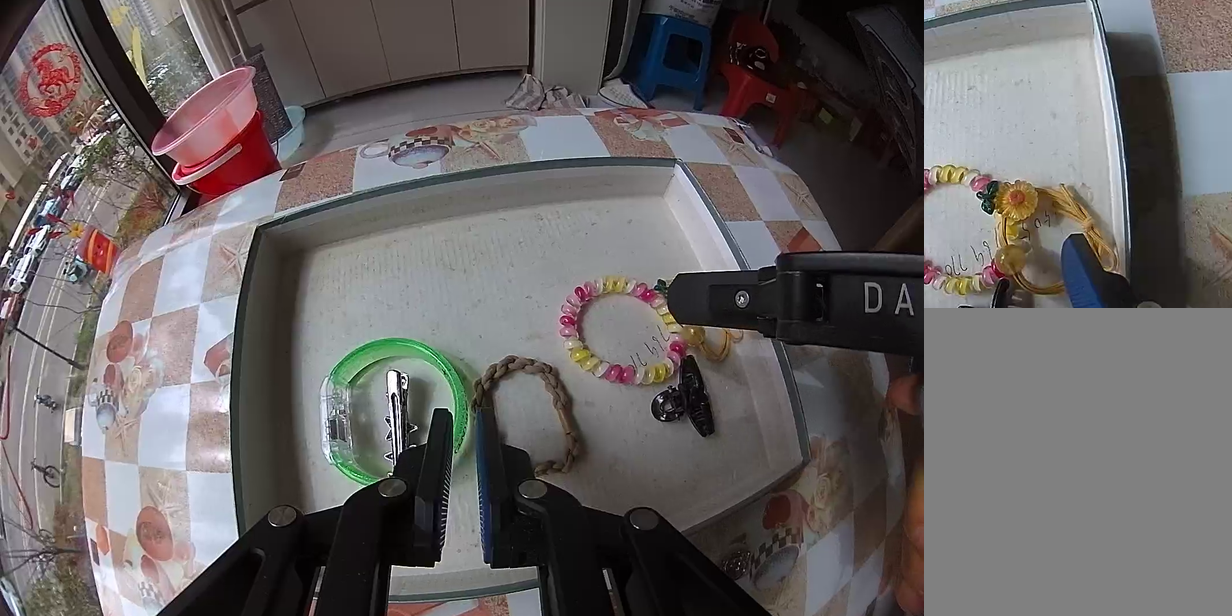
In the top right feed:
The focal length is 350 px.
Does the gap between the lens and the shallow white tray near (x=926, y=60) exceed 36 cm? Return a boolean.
False

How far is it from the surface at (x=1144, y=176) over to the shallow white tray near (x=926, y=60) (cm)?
~13.9 cm

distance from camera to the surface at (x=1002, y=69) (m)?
~0.185 m

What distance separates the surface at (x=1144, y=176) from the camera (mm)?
~169 mm

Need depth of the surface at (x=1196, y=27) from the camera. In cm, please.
~18.2 cm

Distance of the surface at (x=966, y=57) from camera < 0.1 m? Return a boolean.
False

